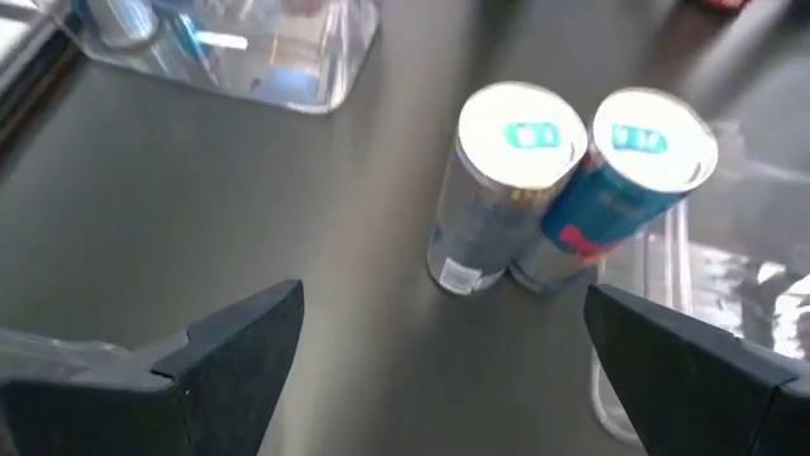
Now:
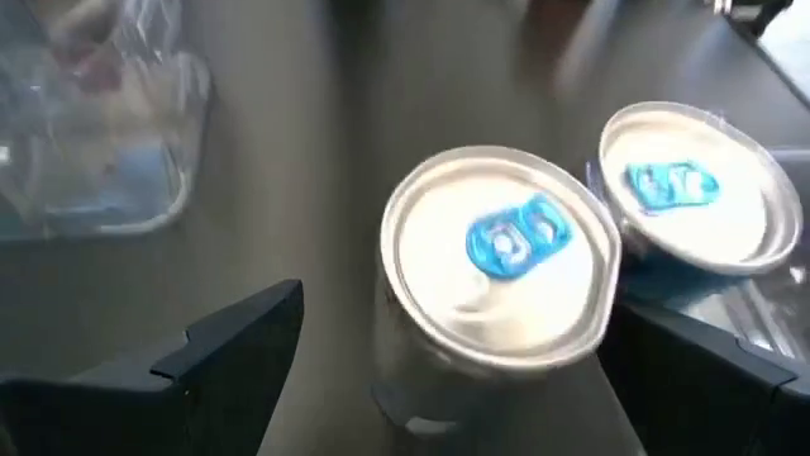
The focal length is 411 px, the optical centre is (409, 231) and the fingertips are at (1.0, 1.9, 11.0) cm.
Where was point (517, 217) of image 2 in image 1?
[535, 124]
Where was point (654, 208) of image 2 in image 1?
[618, 146]
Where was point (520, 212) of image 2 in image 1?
[538, 123]
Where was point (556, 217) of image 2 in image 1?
[556, 130]
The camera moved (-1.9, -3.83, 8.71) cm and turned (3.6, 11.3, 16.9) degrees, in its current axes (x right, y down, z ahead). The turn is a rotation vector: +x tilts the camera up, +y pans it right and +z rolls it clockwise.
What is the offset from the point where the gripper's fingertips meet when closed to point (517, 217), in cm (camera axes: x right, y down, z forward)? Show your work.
In image 1: (535, 124)
Lens distortion: small
With the camera's turn undone = (535, 124) rotated by (-3.6, -11.3, -16.9) degrees = (420, 135)
Shift in x = 420 - 517 = -97 px
Pixels from centre = 420 - 409 = 11 px
Depth = (focal length * move right - pixels from centre * move ahead) / shift = (411 * (-1.9) - 11 * 8.71) / (-97) = (-780.9 - 95.81) / (-97) = -876.71 / (-97) = 9.0 cm
Right of the camera = (x - centre x) * depth / focal length = (517 - 409) * 9.0 / 411 = 2.4 cm
Down from the camera = (y - centre y) * depth / focal length = (217 - 231) * 9.0 / 411 = -0.3 cm
Offset = (right, down, depth) - fingertips = (2.4, -0.3, 9.0) - (1.0, 1.9, 11.0) = (1.4, -2.2, -2.0) cm
Would closing now pinch that exact spot? no
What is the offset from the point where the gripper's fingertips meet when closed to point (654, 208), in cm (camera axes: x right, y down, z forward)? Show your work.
In image 1: (618, 146)
Lens distortion: small
With the camera's turn undone = (618, 146) rotated by (-3.6, -11.3, -16.9) degrees = (497, 136)
Shift in x = 497 - 654 = -157 px
Pixels from centre = 497 - 409 = 88 px
Depth = (focal length * move right - pixels from centre * move ahead) / shift = (411 * (-1.9) - 88 * 8.71) / (-157) = (-780.9 - 766.48) / (-157) = -1547.38 / (-157) = 9.9 cm
Right of the camera = (x - centre x) * depth / focal length = (654 - 409) * 9.9 / 411 = 5.9 cm
Down from the camera = (y - centre y) * depth / focal length = (208 - 231) * 9.9 / 411 = -0.6 cm
Offset = (right, down, depth) - fingertips = (5.9, -0.6, 9.9) - (1.0, 1.9, 11.0) = (4.9, -2.5, -1.1) cm
Would closing now pinch that exact spot? no
